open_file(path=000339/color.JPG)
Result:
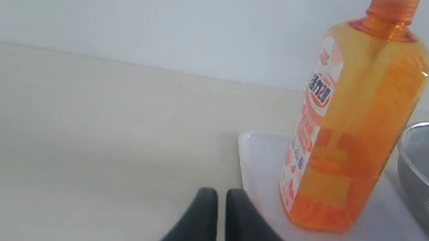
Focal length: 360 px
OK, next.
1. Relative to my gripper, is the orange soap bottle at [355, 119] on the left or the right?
right
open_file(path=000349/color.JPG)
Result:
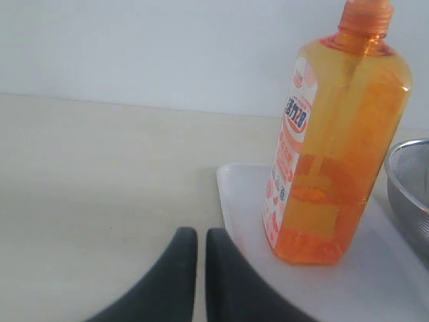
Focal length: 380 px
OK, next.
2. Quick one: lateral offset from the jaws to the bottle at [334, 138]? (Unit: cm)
right 9.6 centimetres
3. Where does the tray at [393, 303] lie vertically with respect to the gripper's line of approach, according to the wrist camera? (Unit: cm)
down 16.1 centimetres
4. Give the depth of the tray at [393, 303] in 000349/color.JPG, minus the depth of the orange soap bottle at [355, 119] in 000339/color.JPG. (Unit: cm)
4.5 centimetres
